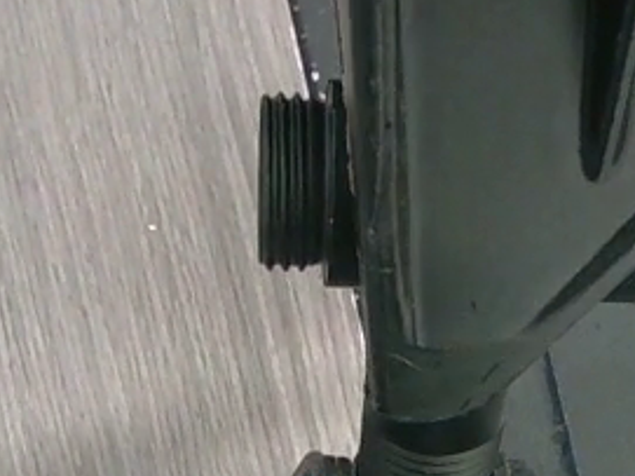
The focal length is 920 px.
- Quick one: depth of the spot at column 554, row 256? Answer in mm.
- approx. 92 mm
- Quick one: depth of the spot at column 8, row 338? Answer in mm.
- approx. 278 mm
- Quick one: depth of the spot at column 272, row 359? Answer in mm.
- approx. 291 mm
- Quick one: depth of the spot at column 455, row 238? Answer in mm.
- approx. 89 mm
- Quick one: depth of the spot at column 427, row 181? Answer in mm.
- approx. 86 mm
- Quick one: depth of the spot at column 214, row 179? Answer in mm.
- approx. 301 mm
